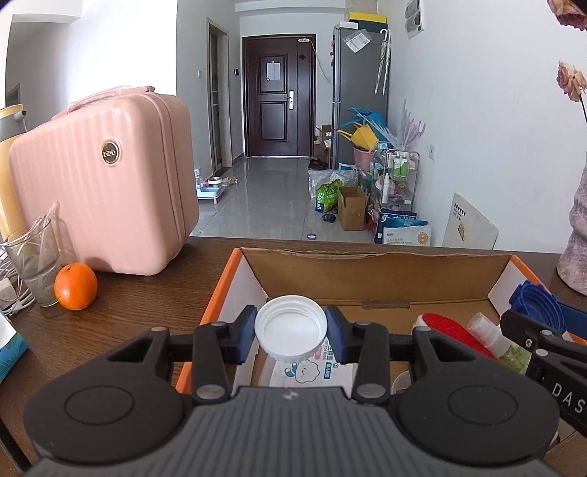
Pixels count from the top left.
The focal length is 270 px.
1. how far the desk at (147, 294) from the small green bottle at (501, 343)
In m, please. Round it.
0.4 meters
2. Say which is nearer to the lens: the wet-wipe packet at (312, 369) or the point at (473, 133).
the wet-wipe packet at (312, 369)
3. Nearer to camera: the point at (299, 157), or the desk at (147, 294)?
the desk at (147, 294)
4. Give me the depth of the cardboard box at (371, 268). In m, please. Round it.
0.3 meters
